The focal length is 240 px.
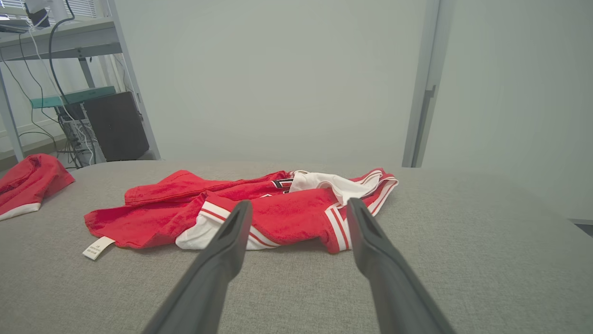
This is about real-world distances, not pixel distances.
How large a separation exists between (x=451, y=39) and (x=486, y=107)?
0.225 metres

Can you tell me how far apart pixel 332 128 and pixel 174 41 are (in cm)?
60.2

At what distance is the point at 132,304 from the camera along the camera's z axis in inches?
8.81

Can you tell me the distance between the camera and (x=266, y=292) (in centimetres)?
22.7

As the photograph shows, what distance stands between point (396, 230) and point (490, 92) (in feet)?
2.116

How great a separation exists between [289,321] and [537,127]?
35.75 inches

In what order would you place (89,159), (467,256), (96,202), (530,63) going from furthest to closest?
(89,159), (530,63), (96,202), (467,256)

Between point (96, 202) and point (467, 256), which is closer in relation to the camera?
point (467, 256)

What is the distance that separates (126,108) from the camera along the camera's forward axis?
68.99 inches

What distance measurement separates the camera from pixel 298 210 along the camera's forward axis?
0.307 metres

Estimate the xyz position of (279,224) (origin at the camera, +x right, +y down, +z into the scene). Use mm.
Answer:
(-20, 69, 275)

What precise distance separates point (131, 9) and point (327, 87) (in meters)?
0.696

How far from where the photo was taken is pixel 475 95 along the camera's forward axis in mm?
689

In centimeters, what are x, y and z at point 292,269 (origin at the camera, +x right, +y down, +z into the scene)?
(-0.5, 11.2, 24.8)

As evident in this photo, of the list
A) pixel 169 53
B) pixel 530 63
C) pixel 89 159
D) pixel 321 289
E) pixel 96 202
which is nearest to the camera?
pixel 321 289

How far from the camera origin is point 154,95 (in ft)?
2.961

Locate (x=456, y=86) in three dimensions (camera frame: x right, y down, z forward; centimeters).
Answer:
(46.5, -23.2, 69.2)

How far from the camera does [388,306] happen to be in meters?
0.061

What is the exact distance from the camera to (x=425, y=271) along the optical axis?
0.240 m

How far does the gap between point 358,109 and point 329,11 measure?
28.5 centimetres

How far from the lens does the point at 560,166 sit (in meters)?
0.709

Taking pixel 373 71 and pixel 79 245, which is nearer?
pixel 79 245

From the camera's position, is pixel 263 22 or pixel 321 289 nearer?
pixel 321 289
